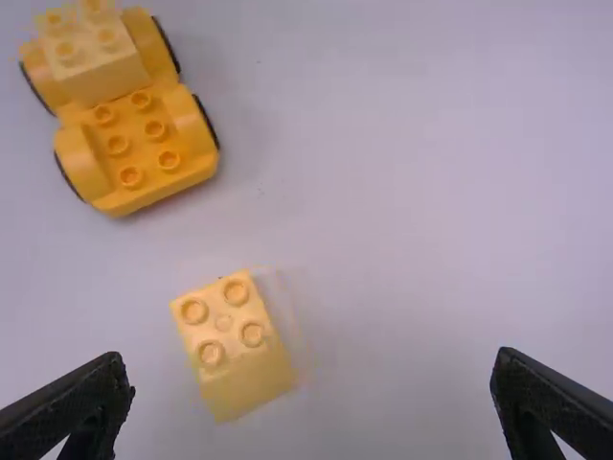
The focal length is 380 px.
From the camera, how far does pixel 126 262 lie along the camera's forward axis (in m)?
0.159

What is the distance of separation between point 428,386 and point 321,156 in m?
0.111

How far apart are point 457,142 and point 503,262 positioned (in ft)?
0.207

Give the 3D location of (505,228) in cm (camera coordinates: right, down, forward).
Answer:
(9.2, -0.3, 17.5)

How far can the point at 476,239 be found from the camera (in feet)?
0.564

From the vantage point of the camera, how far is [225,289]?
0.443ft

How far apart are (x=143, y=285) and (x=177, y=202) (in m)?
0.039

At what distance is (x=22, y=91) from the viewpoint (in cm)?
18.2

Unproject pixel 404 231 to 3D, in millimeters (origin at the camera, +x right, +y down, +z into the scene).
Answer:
(44, -1, 171)

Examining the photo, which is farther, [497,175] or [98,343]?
[497,175]

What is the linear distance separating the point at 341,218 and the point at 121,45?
0.374 ft

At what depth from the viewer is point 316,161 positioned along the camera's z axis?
17.9 centimetres

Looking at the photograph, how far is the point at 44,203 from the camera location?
0.165 m

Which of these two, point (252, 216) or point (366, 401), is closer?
point (366, 401)

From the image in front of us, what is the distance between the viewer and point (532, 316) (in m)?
0.162

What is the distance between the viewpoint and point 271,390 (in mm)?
136

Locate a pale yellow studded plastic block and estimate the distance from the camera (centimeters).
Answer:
(97, 72), 14.5 centimeters
